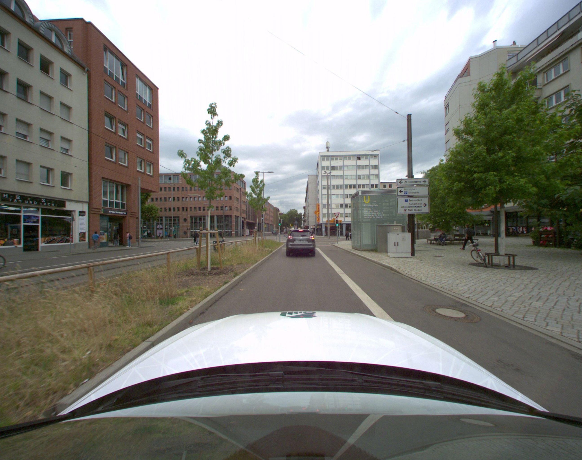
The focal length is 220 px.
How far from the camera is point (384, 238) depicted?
14.6 m

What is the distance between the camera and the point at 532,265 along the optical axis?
8.70 meters

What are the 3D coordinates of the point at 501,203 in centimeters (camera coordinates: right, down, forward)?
(839, -101, 884)

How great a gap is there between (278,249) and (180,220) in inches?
2383

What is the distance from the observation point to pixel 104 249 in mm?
20771

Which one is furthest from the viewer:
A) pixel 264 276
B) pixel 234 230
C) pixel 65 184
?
pixel 234 230

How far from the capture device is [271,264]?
10.2 meters

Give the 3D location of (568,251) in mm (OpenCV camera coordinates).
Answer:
(15235, 1257, 12122)

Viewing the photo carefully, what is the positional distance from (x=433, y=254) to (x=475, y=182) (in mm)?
6872

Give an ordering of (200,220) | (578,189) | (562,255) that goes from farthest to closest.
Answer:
1. (200,220)
2. (562,255)
3. (578,189)

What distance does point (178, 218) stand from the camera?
2682 inches

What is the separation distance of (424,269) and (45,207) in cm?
2674

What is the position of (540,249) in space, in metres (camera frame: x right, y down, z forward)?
(15.20, 1.27, 13.48)

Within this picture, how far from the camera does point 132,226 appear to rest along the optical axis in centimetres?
2657

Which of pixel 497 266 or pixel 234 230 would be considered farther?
pixel 234 230

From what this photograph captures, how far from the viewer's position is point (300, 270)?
854 centimetres

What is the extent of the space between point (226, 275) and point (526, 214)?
1539cm

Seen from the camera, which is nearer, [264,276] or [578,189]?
[264,276]

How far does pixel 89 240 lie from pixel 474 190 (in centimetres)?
3031

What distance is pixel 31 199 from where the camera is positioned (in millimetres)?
16533

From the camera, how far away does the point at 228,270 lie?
792cm

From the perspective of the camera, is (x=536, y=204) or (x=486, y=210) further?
(x=486, y=210)

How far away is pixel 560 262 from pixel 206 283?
1393cm
